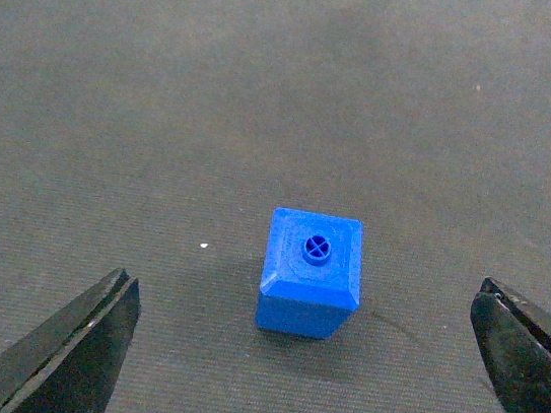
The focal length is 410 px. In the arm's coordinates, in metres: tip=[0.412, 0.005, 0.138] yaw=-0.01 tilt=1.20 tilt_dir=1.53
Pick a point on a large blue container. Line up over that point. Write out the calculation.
Large blue container: at (310, 289)
Where the gripper would land: (276, 394)
Error right in the image ≈ 0.012 m
Error up in the image ≈ 0.028 m
Image right, in the arm's axes = (cos(yaw), sin(yaw)) = (cos(-0.01), sin(-0.01)) = (1.000, -0.010)
Image up, in the arm's axes = (-sin(yaw), cos(yaw)) = (0.010, 1.000)
Move = error right * image right + error up * image up = 0.012 * (1.000, -0.010) + 0.028 * (0.010, 1.000) = (0.012, 0.028) m
Target = tip + move = (0.412, 0.005) + (0.012, 0.028) = (0.424, 0.033) m
Length of the move = sqrt(0.012^2 + 0.028^2) = 0.030 m
Lined up already (within 0.02 m)? 0.030 >= 0.02, so no
